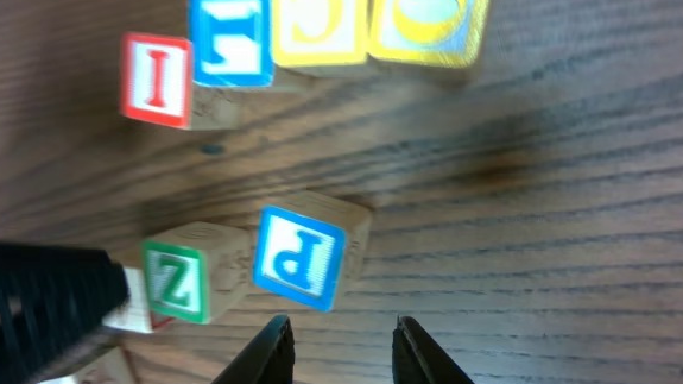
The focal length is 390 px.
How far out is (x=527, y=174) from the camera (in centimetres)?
12.6

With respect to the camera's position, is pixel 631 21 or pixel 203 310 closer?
pixel 631 21

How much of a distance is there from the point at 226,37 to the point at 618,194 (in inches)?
5.17

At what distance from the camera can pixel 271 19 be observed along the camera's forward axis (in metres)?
0.12

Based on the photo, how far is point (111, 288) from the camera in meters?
0.12

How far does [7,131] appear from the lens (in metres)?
0.21

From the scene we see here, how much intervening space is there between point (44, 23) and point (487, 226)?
0.747 ft

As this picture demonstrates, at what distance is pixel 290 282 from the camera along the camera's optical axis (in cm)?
12.8

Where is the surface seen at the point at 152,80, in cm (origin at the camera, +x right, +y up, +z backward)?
(-6.6, 3.9, -13.4)

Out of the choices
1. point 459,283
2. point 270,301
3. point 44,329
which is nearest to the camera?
point 44,329

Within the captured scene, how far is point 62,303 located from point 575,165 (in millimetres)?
160

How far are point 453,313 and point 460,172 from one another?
52 mm

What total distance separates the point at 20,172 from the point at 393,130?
21.5cm

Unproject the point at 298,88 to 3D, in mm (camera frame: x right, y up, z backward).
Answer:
(-16, 38, -142)

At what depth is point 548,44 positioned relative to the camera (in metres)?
0.12

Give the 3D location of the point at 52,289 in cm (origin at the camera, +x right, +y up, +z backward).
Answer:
(-8.1, -2.8, -10.7)

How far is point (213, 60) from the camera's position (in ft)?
0.41

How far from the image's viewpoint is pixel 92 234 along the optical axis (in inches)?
8.00

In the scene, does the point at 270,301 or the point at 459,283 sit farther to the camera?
the point at 270,301

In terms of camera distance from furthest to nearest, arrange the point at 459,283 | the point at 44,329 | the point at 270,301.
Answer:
1. the point at 270,301
2. the point at 459,283
3. the point at 44,329

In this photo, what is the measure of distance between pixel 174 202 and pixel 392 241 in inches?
4.11

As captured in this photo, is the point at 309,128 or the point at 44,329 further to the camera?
the point at 309,128

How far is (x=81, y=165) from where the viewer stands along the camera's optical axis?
19.8 centimetres
